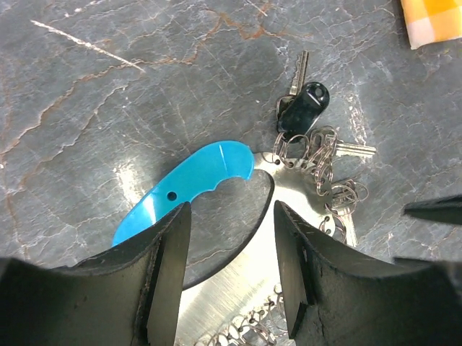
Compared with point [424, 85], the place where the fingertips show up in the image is lower.
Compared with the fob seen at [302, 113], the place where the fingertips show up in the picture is lower.
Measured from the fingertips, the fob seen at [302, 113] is 3.4 inches away.
